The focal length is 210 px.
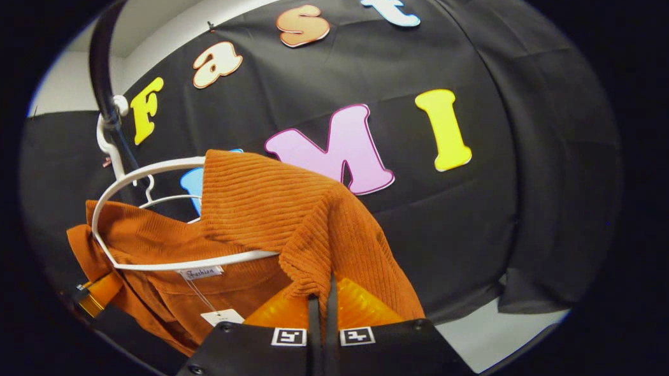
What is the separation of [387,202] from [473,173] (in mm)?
378

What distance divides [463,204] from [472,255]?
1.053 feet

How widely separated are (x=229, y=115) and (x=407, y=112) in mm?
645

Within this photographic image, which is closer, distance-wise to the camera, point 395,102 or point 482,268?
point 395,102

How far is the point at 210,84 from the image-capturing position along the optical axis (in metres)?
0.616

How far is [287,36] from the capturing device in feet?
1.953

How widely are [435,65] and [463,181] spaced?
51.9 centimetres

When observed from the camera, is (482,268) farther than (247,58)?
Yes

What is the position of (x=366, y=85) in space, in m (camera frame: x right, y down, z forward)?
(0.115, -0.399, 0.621)

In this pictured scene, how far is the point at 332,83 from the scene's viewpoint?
625 mm

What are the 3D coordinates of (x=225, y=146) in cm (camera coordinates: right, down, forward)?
(-40.1, -17.2, 66.0)

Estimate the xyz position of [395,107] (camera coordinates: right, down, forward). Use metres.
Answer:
(0.212, -0.308, 0.627)

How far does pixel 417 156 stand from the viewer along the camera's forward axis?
0.653m

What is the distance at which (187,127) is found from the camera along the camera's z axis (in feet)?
2.068

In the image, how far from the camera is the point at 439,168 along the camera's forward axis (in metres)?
0.657

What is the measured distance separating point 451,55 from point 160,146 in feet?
4.374

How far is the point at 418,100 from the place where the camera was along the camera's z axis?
0.616 meters

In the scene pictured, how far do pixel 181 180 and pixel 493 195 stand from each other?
50.94 inches

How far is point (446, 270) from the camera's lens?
748mm

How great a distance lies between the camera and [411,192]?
0.674 meters
